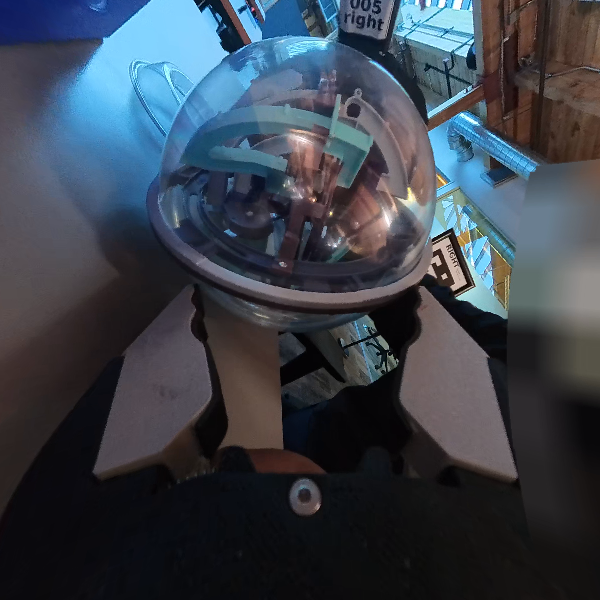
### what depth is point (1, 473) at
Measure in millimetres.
77 millimetres

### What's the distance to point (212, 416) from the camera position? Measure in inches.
2.7 inches

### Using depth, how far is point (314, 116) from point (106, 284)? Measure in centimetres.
11.6 centimetres

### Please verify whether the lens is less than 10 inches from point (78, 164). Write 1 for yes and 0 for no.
1

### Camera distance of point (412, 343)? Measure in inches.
3.6 inches

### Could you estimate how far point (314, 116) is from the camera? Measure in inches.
4.1 inches

